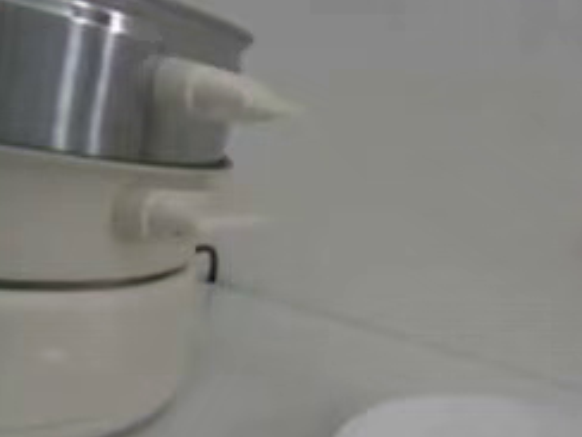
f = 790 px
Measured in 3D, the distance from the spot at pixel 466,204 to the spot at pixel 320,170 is 5.6 inches.
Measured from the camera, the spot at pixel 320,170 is 29.7 inches away.
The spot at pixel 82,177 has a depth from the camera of 14.1 inches.
